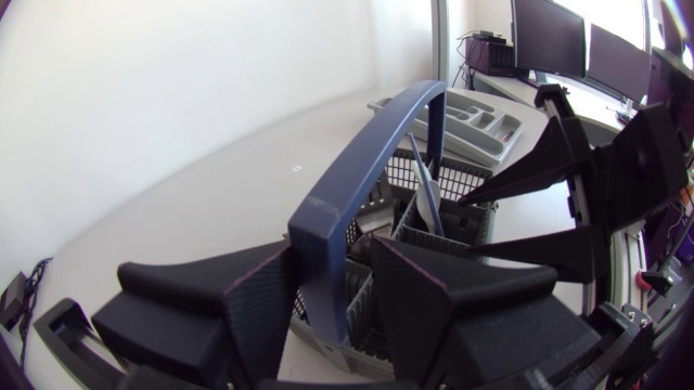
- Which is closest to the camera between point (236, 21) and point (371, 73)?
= point (236, 21)
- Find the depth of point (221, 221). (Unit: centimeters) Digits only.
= 38.7
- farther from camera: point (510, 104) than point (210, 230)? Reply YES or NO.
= YES
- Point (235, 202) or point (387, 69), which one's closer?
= point (235, 202)
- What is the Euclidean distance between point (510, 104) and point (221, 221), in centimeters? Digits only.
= 97.3
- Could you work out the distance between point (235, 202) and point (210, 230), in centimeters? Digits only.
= 7.7
